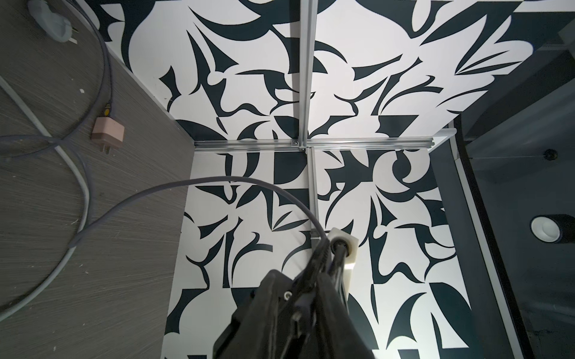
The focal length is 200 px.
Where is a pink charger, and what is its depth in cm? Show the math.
Position in the image: (107, 131)
Endpoints: (103, 151), (112, 119)
Apparent span = √((112 - 103)² + (151 - 119)²) = 33 px
Actual span ≈ 6.0 cm
Distance from the camera = focal length × actual span / apparent span = 200 × 6.0 / 33 = 36.4 cm
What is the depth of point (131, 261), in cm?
45.2
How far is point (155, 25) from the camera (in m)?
0.40
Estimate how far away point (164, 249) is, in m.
0.57
